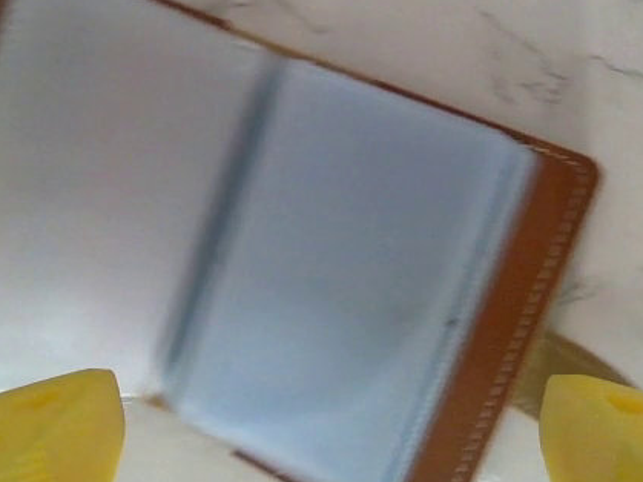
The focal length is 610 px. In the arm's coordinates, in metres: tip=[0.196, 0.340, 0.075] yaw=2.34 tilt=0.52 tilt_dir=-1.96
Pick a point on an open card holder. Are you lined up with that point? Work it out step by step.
Open card holder: at (267, 258)
Where the gripper would land: (381, 331)
Error right in the picture ≈ -0.027 m
Error up in the picture ≈ 0.017 m
Picture right, in the arm's axes = (cos(yaw), sin(yaw)) = (cos(2.34), sin(2.34)) = (-0.696, 0.718)
Picture up, in the arm's axes = (-sin(yaw), cos(yaw)) = (-0.718, -0.696)
Move = error right * picture right + error up * picture up = -0.027 * (-0.696, 0.718) + 0.017 * (-0.718, -0.696) = (0.007, -0.031) m
Goal = tip + move = (0.196, 0.340) + (0.007, -0.031) = (0.203, 0.309) m
Distance to move = sqrt(0.007^2 + (-0.031)^2) = 0.032 m
Lined up (within 0.02 m)? 0.032 >= 0.02, so no
